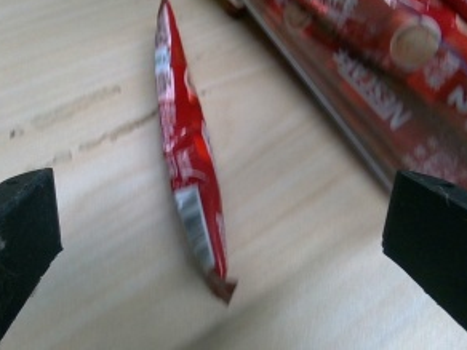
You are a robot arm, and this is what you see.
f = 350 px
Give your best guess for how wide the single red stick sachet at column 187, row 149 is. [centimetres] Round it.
2 centimetres

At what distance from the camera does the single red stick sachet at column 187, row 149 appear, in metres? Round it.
0.14 metres

